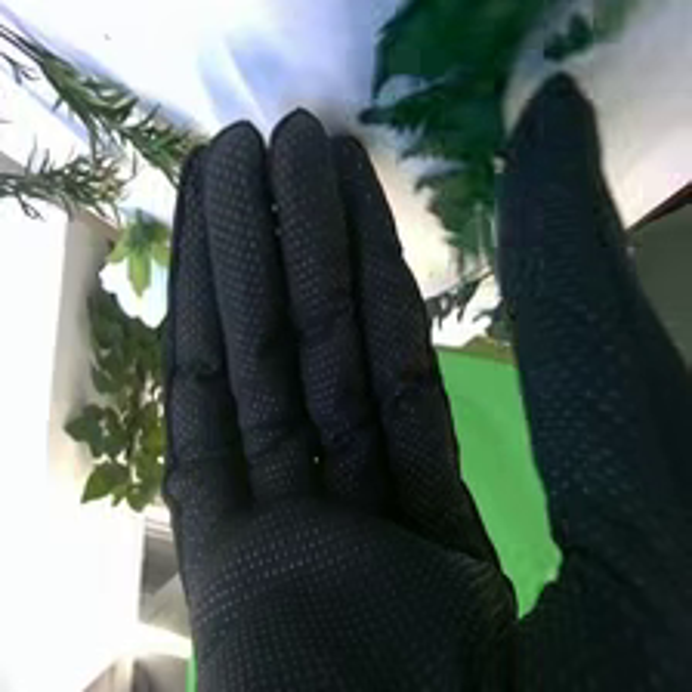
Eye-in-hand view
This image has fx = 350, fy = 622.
From the viewpoint of this photo, the white flower @ (137, 285) is 0.22 m away.
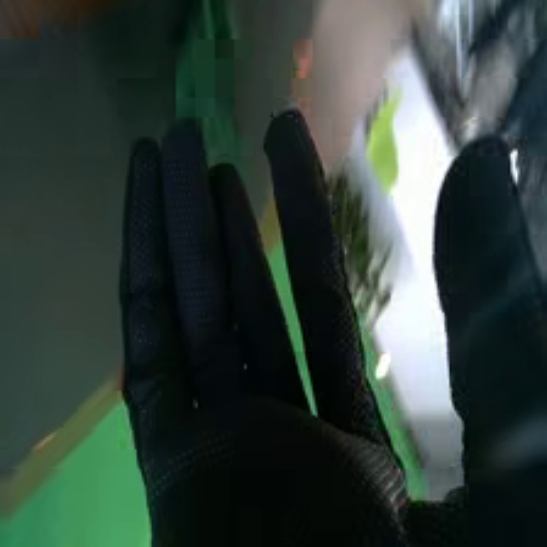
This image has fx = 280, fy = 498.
From the viewpoint of this photo, the spot at pixel (76, 523) is 1.11 m away.
